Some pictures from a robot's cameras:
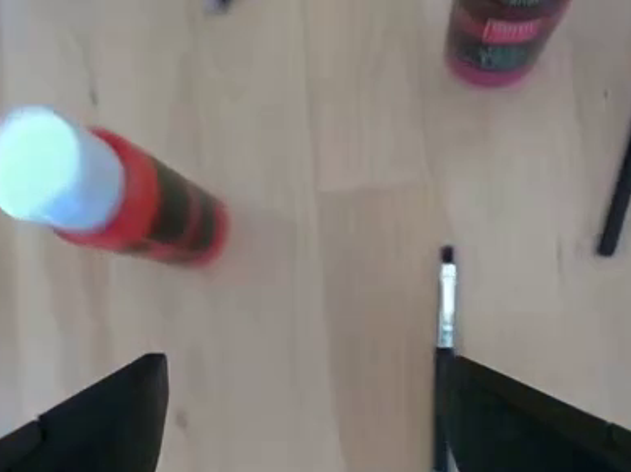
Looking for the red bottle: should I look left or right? left
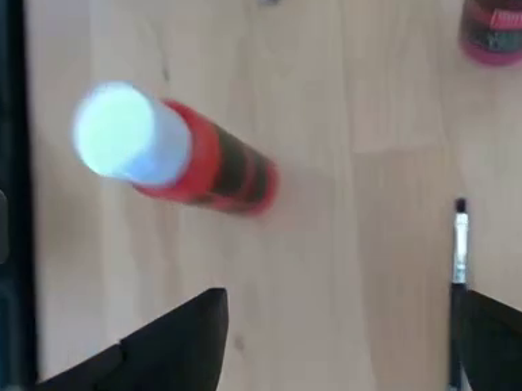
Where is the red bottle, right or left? left
